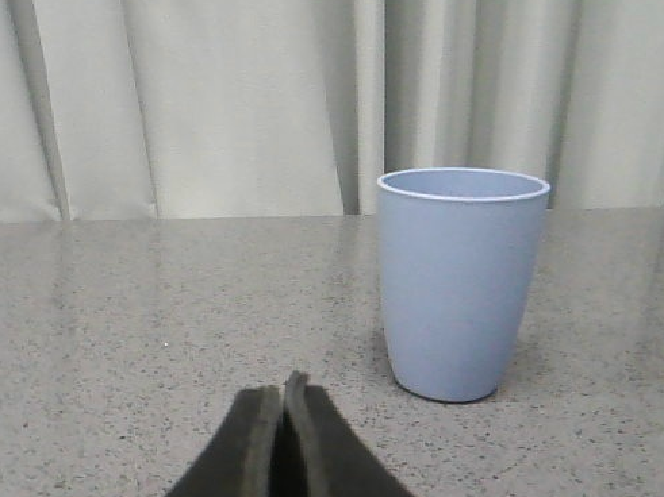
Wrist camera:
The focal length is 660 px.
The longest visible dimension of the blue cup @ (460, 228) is 0.121 m.
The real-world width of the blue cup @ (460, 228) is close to 0.067 m.
